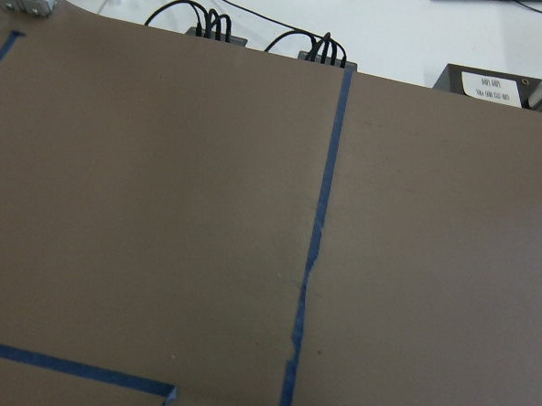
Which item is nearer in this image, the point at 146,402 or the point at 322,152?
the point at 146,402

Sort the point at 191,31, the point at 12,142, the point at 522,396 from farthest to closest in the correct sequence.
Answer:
1. the point at 191,31
2. the point at 12,142
3. the point at 522,396

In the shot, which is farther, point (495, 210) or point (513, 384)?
point (495, 210)

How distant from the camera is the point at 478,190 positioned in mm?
467

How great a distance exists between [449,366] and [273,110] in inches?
12.45

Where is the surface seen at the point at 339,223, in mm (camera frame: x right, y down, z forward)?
(69, 21, 430)

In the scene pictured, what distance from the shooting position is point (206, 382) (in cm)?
34.9

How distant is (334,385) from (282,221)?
0.157 m

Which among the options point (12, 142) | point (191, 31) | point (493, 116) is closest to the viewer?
point (12, 142)

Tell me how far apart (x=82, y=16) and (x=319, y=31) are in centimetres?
36.2

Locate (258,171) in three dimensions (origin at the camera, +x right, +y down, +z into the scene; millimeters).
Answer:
(-13, -33, 448)

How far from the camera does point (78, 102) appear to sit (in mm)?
464

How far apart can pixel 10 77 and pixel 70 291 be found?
26.7 centimetres

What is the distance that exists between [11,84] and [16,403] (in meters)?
0.333

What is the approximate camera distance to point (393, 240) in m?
0.428

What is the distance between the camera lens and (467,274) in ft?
1.375

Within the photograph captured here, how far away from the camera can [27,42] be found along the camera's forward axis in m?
0.495

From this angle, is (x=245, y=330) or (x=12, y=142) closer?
(x=245, y=330)

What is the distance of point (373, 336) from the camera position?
0.381 metres

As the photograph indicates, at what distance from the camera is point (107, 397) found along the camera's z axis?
13.25 inches

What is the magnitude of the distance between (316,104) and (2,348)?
15.42 inches

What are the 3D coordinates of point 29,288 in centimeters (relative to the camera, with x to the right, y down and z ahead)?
(-21.1, 7.5, 36.9)

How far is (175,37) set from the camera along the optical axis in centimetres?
52.4
